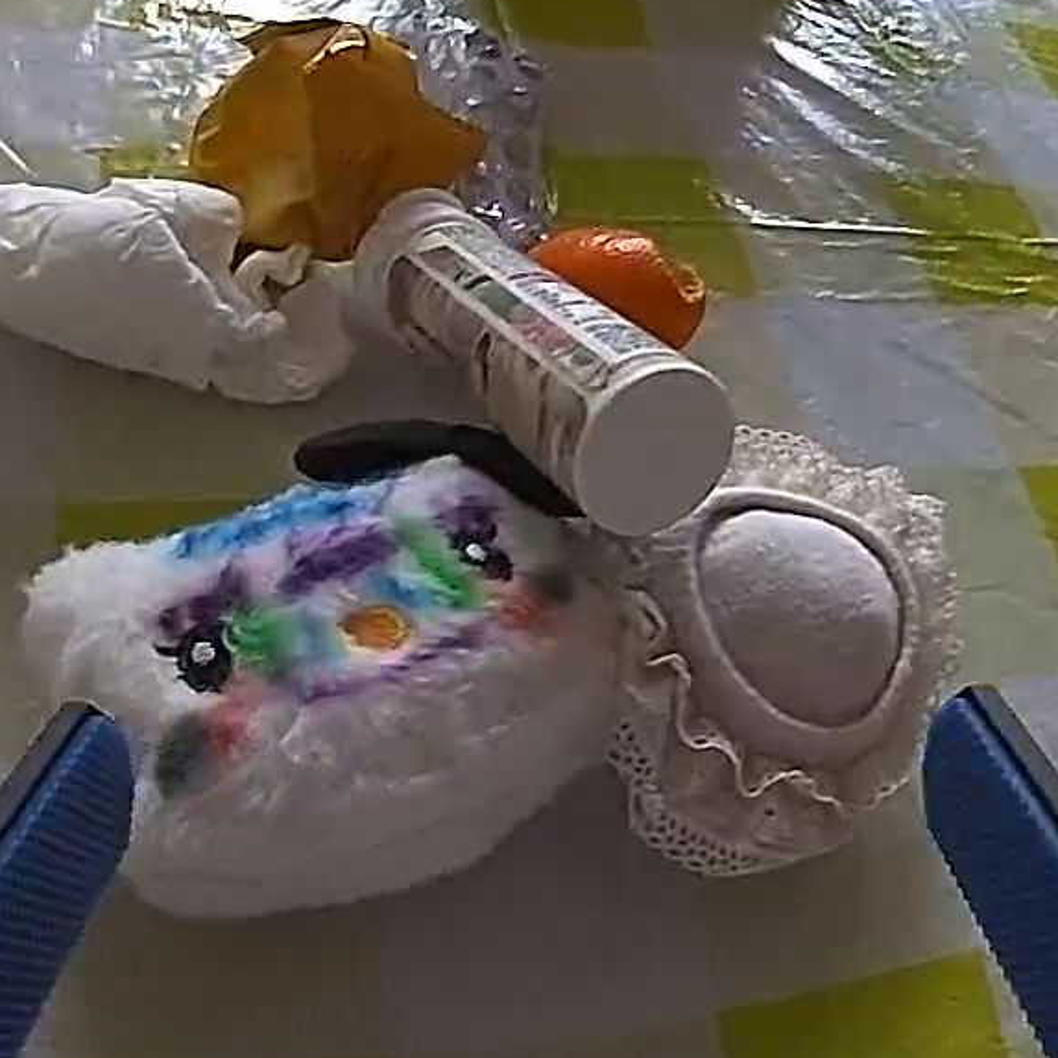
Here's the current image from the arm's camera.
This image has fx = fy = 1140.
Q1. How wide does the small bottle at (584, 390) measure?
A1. 26mm

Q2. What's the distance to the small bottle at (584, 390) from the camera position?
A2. 172mm

